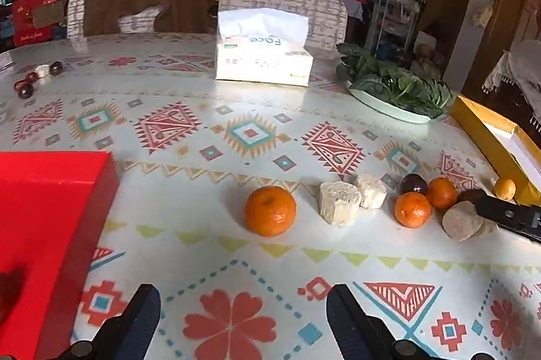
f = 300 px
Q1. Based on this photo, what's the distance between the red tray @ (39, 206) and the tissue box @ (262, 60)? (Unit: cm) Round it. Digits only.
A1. 33

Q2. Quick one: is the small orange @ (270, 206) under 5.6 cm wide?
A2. yes

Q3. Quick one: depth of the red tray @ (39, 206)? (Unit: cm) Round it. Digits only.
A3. 21

